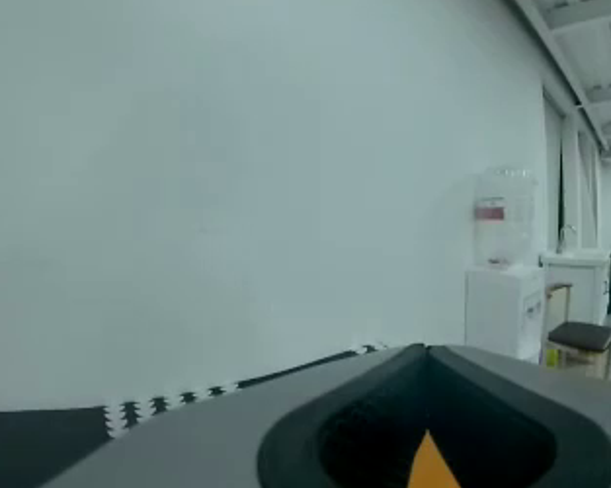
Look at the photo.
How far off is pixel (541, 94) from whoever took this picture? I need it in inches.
Approximately 67.5 inches.
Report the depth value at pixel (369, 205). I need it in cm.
Approximately 91.4 centimeters.
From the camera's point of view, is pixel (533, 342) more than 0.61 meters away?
Yes.
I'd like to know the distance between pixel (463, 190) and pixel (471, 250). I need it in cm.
Approximately 29.6 centimeters.
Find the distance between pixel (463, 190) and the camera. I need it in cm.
Approximately 116.3 centimeters.
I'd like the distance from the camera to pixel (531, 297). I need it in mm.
Approximately 1005 millimeters.
